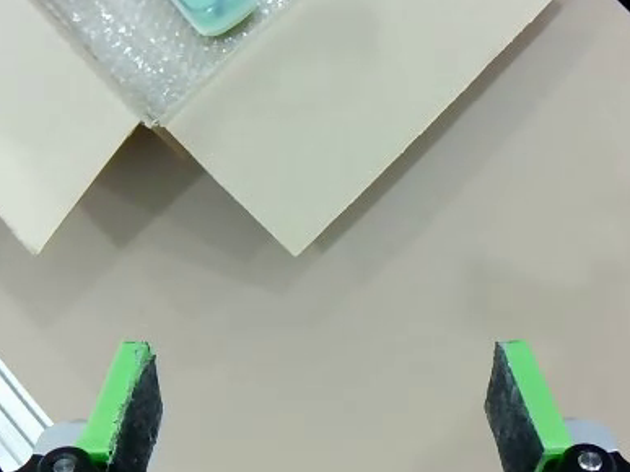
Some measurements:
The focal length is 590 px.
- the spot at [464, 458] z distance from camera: 42.9 cm.
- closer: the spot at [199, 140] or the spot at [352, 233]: The spot at [199, 140].
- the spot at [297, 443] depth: 43.1 cm.
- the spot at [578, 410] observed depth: 43.0 cm.
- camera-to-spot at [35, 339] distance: 44.0 cm.
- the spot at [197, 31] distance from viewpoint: 45.2 cm.
